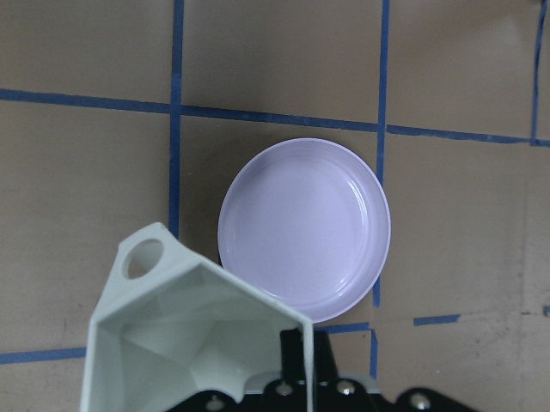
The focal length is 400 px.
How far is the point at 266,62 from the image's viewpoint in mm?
425

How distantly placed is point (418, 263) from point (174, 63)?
0.369 metres

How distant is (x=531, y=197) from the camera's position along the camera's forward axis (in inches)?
21.91

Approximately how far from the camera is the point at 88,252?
0.380m

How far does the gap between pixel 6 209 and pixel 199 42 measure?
241mm

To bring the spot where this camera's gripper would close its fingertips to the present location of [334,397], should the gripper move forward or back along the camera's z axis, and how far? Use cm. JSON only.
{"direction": "back", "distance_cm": 5.2}

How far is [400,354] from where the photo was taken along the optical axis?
500 mm

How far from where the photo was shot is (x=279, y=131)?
0.434m

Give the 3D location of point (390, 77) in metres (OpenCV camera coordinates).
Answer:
(0.133, -0.153, 0.474)

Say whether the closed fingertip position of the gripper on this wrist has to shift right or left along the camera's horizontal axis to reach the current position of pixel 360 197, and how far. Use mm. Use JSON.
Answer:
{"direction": "right", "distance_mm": 83}

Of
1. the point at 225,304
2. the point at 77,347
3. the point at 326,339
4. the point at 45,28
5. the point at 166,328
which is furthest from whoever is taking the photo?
the point at 77,347

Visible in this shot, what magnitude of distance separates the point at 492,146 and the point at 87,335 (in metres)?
0.534

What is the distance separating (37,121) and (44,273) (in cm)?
14.0

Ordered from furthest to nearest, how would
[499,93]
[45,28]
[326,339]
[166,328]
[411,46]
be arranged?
[499,93] > [411,46] > [45,28] > [166,328] > [326,339]

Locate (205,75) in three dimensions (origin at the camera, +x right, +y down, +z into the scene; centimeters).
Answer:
(-7.4, -13.3, 40.5)

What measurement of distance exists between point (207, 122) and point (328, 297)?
0.235 meters

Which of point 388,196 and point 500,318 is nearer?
point 388,196

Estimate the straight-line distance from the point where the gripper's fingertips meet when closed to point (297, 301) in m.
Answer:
0.287

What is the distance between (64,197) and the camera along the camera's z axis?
0.371 meters

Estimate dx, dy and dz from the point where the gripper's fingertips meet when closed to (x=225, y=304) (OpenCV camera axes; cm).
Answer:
(-4.7, 0.7, 10.1)

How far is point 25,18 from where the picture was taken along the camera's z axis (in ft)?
1.155

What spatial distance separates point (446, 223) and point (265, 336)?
1.241ft

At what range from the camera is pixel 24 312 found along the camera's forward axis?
366mm

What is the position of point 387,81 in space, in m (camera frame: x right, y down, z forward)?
(0.129, -0.148, 0.473)

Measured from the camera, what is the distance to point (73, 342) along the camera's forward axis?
0.380 m

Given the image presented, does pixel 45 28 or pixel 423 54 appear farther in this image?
pixel 423 54
